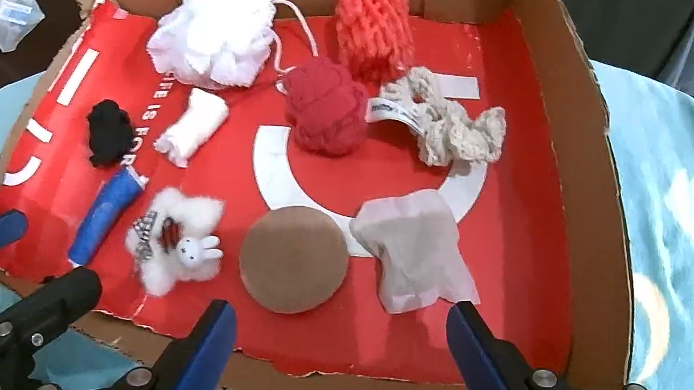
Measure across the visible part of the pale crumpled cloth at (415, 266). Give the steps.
True span: about 5.4 cm
Edges: (395, 197), (427, 306)
Apparent span = sqrt((427 - 395)^2 + (306 - 197)^2) = 114 px
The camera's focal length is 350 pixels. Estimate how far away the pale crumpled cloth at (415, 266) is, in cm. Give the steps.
Depth = focal length * true span / apparent span = 350 * 5.4 / 114 = 16.6 cm
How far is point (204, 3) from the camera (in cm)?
18.3
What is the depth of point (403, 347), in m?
0.151
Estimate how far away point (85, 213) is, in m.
0.207
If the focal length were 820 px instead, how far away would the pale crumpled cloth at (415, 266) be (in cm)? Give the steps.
Depth = focal length * true span / apparent span = 820 * 5.4 / 114 = 38.8 cm
